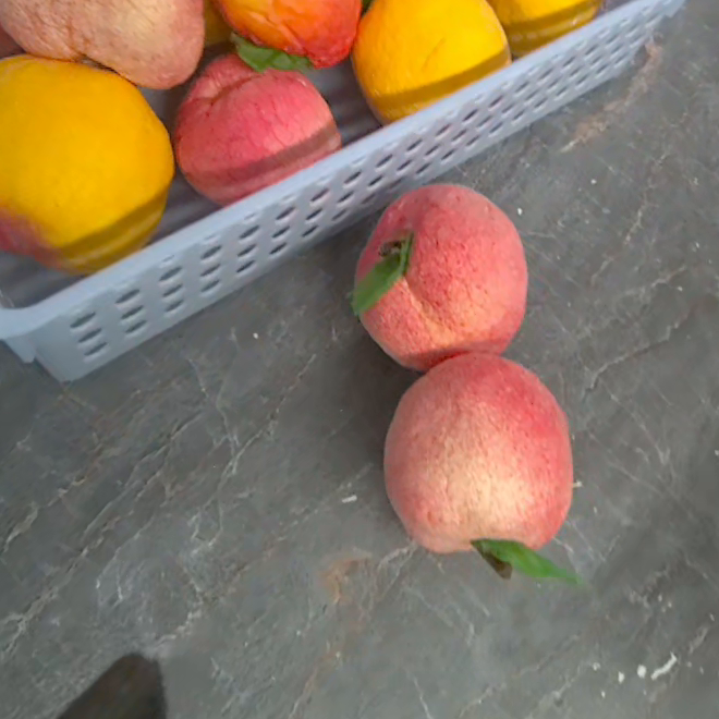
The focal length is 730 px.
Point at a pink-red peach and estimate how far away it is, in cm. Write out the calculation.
Pixel: (478, 434)
Opposite edges: (385, 457), (571, 447)
Span in pixels = √((571 − 385)² + (457 − 447)²) = 186 px
True span ≈ 6.3 cm
Distance from the camera = focal length × true span / span in pixels = 730 × 6.3 / 186 = 24.7 cm
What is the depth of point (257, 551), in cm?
26.9
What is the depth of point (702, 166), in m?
0.400
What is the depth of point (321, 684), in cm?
25.8
